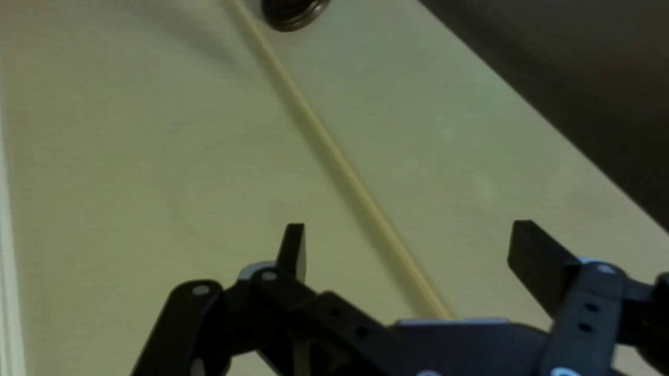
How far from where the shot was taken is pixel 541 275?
0.14 meters

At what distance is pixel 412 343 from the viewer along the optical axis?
8.5 centimetres

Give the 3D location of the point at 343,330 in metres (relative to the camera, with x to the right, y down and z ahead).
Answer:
(0.001, 0.031, 0.085)

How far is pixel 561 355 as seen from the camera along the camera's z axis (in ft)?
0.24

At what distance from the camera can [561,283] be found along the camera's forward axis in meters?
0.13

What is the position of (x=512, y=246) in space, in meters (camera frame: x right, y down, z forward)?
(0.073, 0.024, 0.160)

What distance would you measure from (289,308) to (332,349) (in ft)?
0.06

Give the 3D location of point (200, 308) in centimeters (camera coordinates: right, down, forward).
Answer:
(-3.5, 3.1, 9.9)

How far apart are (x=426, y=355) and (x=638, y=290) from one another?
81 millimetres

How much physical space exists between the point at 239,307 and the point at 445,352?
59 mm

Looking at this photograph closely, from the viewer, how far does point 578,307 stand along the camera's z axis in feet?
0.30

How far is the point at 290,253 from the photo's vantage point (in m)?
0.13

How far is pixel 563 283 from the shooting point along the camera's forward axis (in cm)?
12.4

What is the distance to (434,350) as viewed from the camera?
0.09 metres

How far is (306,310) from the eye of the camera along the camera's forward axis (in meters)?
0.09
